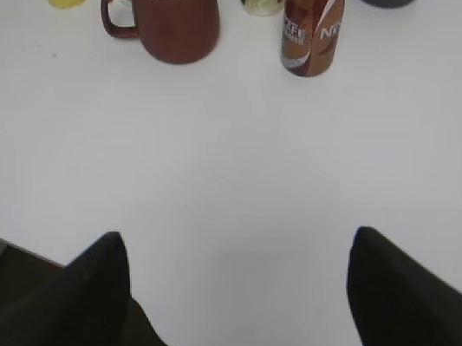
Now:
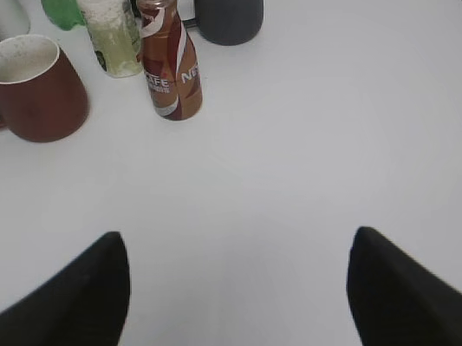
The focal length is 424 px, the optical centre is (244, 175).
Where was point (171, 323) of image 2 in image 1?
[240, 275]
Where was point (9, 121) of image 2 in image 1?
[143, 34]
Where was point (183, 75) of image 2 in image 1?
[323, 30]
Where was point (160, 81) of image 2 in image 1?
[298, 30]
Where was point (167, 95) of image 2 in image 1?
[299, 48]
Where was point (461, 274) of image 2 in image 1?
out of view
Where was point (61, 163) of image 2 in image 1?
[179, 88]
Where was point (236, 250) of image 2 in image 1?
[322, 227]
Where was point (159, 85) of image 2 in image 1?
[294, 35]
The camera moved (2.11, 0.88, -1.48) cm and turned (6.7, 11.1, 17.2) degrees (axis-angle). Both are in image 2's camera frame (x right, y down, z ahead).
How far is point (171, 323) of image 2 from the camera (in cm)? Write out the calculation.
Match in image 1: (240, 275)
Lens distortion: small
Corrected for the turn = (240, 275) rotated by (-6.7, -11.1, -17.2) degrees = (196, 339)
Parallax in x = 196 - 171 = 25 px
Pixels from centre = 196 - 244 = -48 px
Depth = (focal length · move right - pixels from centre · move ahead) / parallax = (424 · 2.11 - (-48) · (-1.48)) / 25 = (894.64 - 71.04) / 25 = 823.6 / 25 = 32.9 cm
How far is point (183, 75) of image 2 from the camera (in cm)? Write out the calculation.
Match in image 1: (323, 30)
Lens distortion: small
Corrected for the turn = (323, 30) rotated by (-6.7, -11.1, -17.2) degrees = (203, 80)
Parallax in x = 203 - 183 = 20 px
Pixels from centre = 203 - 244 = -41 px
Depth = (focal length · move right - pixels from centre · move ahead) / parallax = (424 · 2.11 - (-41) · (-1.48)) / 20 = (894.64 - 60.68) / 20 = 833.96 / 20 = 41.7 cm
